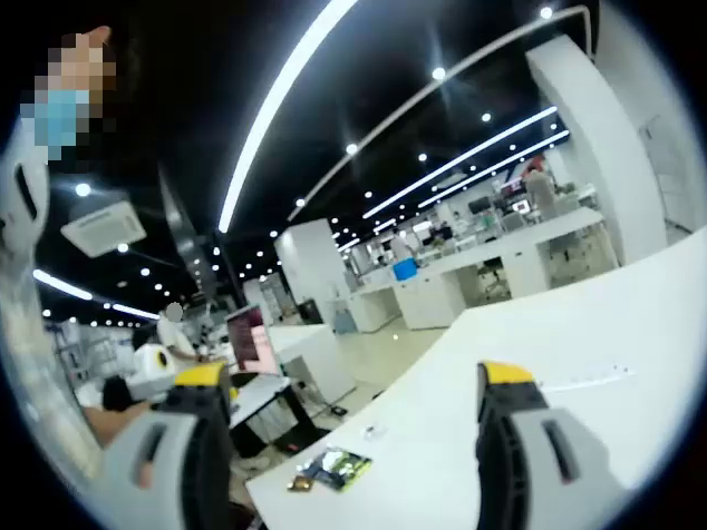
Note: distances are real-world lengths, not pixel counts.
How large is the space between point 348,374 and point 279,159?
2769 millimetres

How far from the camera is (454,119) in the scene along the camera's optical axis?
291.2cm

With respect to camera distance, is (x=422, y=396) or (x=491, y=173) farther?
(x=491, y=173)

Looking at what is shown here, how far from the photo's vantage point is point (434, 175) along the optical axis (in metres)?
4.61

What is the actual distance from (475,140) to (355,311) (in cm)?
407.2

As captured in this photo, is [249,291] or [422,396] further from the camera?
[249,291]

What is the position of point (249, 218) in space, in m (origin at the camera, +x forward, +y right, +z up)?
(4.034, -1.964, 0.870)

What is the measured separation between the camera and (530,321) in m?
0.63

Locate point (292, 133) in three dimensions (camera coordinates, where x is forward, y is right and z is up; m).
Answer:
(2.413, -0.730, 1.584)

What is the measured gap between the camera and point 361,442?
456mm

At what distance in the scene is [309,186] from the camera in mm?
3840

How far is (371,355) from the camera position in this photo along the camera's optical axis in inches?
110.58

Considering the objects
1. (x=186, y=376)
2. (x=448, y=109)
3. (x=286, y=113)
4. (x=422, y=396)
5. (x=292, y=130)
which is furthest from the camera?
(x=448, y=109)

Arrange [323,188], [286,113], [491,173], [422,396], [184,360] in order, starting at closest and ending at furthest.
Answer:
[422,396], [184,360], [286,113], [323,188], [491,173]

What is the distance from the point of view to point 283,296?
543.2cm

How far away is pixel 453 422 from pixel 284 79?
6.462 ft

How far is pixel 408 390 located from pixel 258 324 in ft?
1.62

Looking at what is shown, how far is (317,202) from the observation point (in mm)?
4485

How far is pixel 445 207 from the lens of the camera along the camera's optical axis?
17.641ft

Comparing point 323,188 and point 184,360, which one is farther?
point 323,188

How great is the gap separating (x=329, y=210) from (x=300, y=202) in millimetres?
1437

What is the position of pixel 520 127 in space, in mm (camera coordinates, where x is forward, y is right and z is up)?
(2997, 3167, 2611)

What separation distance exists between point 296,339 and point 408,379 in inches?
59.65
